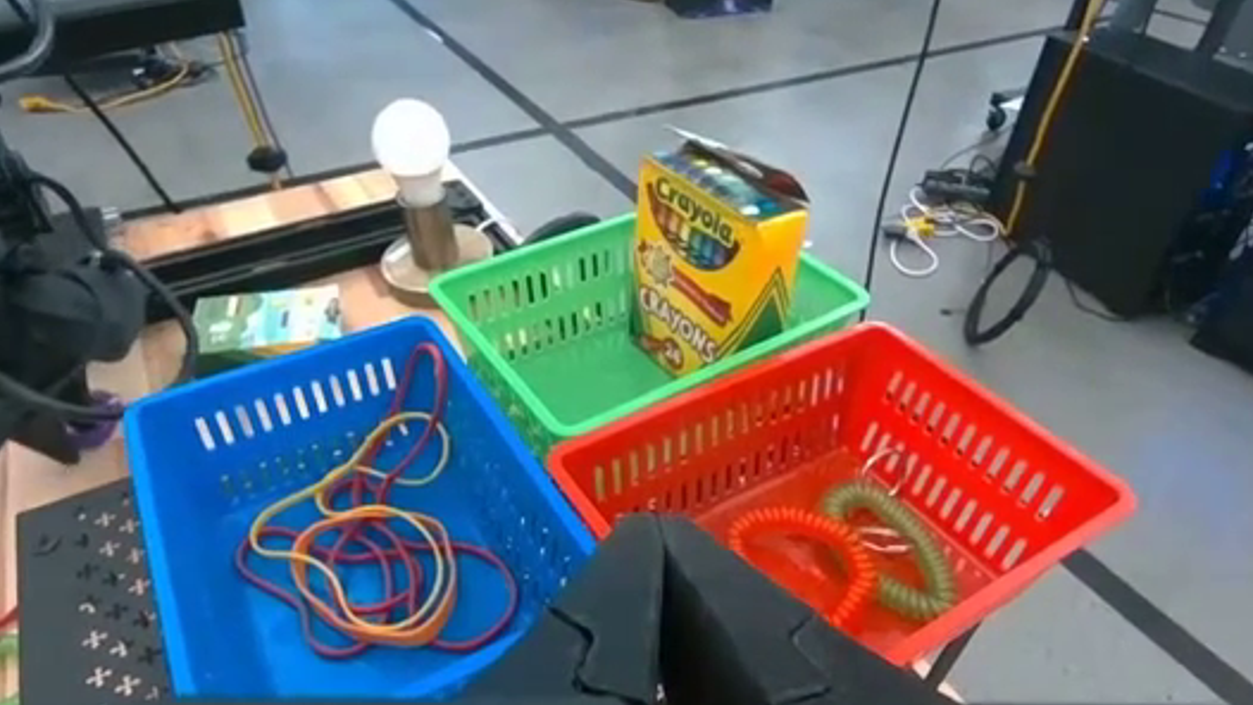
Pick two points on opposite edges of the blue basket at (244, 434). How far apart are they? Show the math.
Physical size ≈ 11.3 cm
Edges: (155, 589), (542, 471)
Size in the image = √((542 − 155)² + (589 − 471)²) = 405 px
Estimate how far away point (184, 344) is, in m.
0.603
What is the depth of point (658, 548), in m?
0.091
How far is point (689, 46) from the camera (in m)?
3.741
